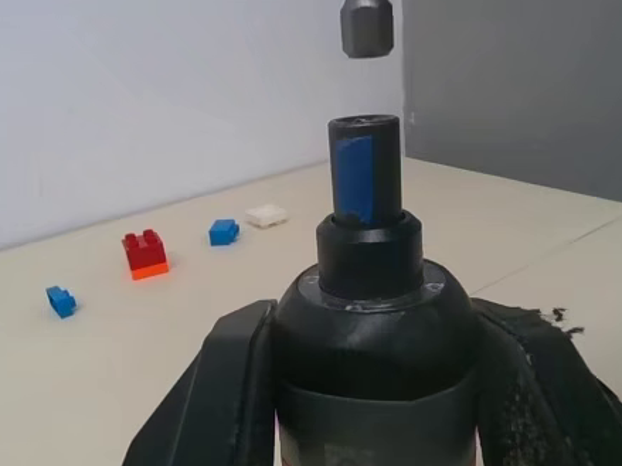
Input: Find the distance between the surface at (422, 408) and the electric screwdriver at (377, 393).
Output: 0.7 centimetres
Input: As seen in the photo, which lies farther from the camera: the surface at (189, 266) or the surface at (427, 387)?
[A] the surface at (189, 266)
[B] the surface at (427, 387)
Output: [A]
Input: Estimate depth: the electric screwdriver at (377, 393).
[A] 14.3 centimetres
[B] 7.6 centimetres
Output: [B]
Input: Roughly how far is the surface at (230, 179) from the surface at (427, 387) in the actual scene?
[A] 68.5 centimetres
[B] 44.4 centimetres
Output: [A]
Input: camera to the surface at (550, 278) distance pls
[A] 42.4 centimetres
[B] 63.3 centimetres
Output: [A]
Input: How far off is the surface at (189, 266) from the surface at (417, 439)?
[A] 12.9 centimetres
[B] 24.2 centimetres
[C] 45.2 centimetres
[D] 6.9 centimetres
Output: [C]
